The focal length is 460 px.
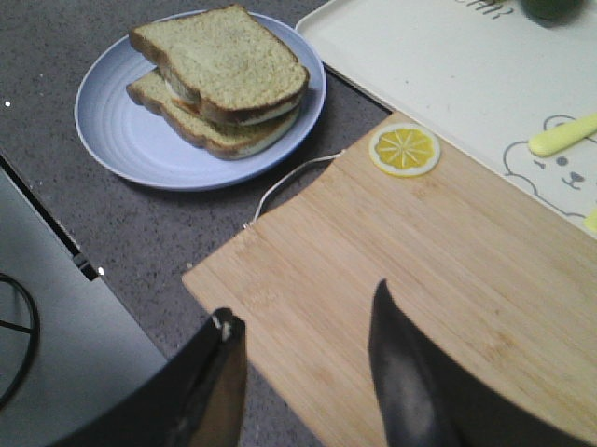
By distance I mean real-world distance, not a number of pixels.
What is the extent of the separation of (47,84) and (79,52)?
0.052 meters

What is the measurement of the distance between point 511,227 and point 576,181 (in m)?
0.086

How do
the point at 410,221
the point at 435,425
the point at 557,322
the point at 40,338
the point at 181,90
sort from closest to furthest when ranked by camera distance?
the point at 435,425
the point at 557,322
the point at 410,221
the point at 181,90
the point at 40,338

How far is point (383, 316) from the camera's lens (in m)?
0.102

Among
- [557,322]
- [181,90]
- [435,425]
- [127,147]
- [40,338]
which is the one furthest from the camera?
[40,338]

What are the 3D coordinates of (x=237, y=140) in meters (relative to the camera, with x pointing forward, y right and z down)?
(0.391, -0.050, -0.062)

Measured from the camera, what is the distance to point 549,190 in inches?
14.86

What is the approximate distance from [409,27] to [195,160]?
10.74 inches

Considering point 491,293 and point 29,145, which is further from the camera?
point 29,145

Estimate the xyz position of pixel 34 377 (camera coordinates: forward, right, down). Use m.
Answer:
(1.157, -0.653, 0.412)

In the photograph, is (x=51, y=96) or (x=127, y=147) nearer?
(x=127, y=147)

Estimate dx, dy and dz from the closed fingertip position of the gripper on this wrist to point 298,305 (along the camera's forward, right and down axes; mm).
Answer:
(203, -1, 33)

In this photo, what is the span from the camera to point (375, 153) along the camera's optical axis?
383 millimetres

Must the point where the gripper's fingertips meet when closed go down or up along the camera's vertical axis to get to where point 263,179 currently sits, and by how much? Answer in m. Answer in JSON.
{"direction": "up", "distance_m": 0.061}

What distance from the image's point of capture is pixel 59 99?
45.8 centimetres

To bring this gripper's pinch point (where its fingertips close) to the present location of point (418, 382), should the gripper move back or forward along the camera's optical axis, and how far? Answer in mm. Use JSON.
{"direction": "back", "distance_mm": 39}

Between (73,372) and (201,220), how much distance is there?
39.34 inches

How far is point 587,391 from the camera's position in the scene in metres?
0.283

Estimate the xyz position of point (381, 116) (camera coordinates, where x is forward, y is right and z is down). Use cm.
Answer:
(43.1, 8.0, -9.0)

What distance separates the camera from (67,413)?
3.644ft

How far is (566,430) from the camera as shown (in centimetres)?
27.2

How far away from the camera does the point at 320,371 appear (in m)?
0.297

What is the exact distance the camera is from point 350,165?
381 millimetres

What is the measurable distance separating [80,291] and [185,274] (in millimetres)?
1084

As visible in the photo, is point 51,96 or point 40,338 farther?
point 40,338

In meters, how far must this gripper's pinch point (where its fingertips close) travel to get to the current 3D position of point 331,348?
0.197

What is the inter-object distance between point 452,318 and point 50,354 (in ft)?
3.868
